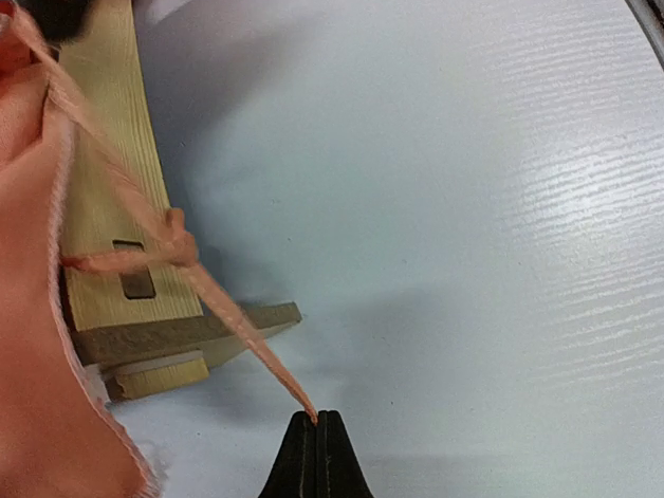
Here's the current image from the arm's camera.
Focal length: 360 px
**Question:** Say whether the spot at (404, 388) sits closer to the lens than the spot at (84, 440) does.
**Answer:** nope

**Question:** What's the as-the-crow-flies distance from the spot at (602, 187) to the spot at (420, 252)?
**Answer:** approx. 79 millimetres

**Question:** is the spot at (388, 111) further away than 300 millimetres from cam
**Answer:** nope

**Question:** distance camera the spot at (420, 252)
**Answer:** approx. 142 millimetres

**Question:** I'd like the distance from the camera to the spot at (602, 187).
**Answer:** approx. 110 millimetres

**Question:** At what distance from the camera does the spot at (400, 221) appear?
**Answer:** approx. 147 millimetres

